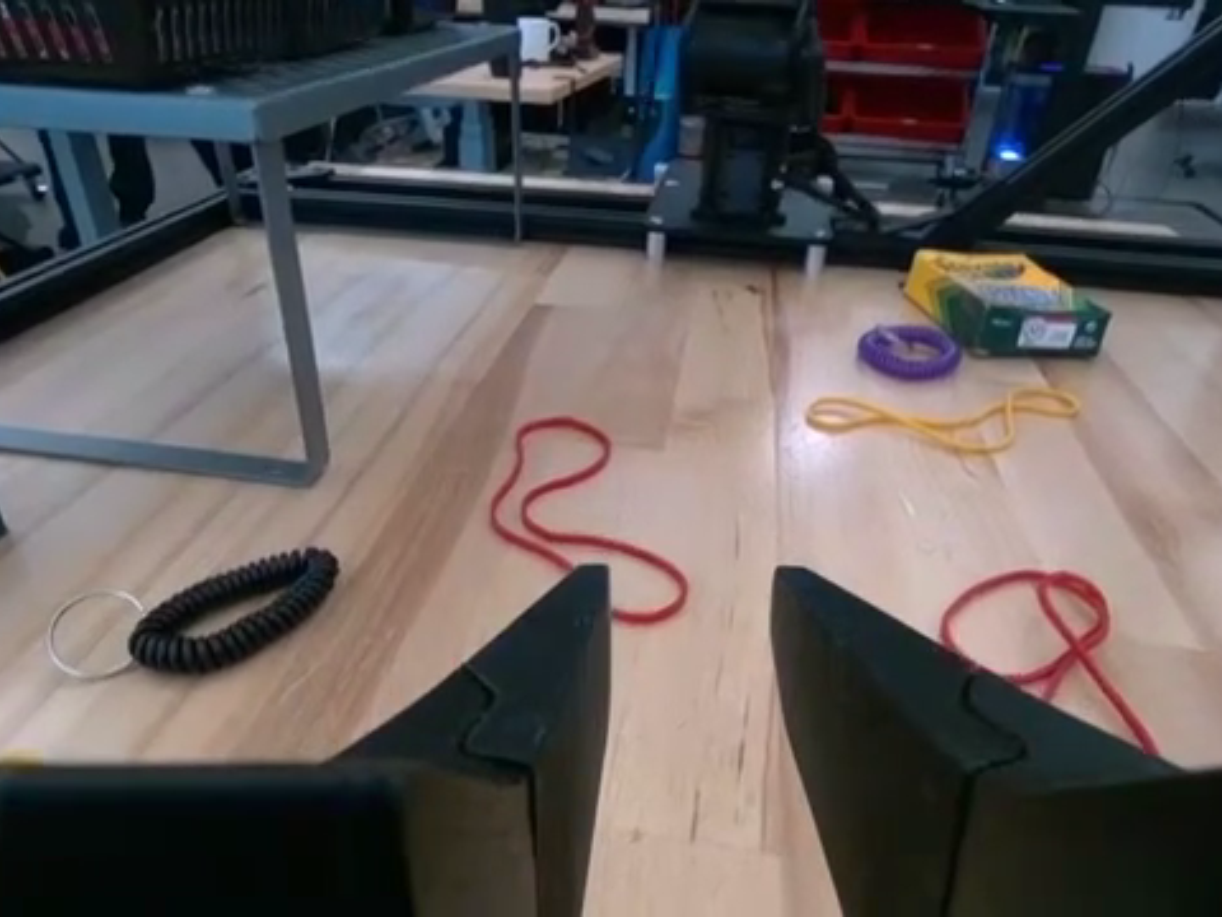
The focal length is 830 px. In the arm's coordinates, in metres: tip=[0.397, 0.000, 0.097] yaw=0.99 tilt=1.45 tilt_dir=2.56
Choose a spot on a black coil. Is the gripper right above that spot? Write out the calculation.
Black coil: at (299, 571)
Going straight down, the gripper lands: below the image
Offset right in the image ~ -0.112 m
Offset up in the image ~ 0.129 m
Image right, in the arm's axes = (cos(yaw), sin(yaw)) = (cos(0.99), sin(0.99)) = (0.549, 0.836)
Image up, in the arm's axes = (-sin(yaw), cos(yaw)) = (-0.836, 0.549)
Move = offset right * image right + offset up * image up = -0.112 * (0.549, 0.836) + 0.129 * (-0.836, 0.549) = (-0.169, -0.023) m
New position = tip + move = (0.397, 0.000) + (-0.169, -0.023) = (0.228, -0.023) m
Length of the move = sqrt((-0.169)**2 + (-0.023)**2) = 0.171 m
Lined up (within 0.02 m)? 0.171 >= 0.02, so no
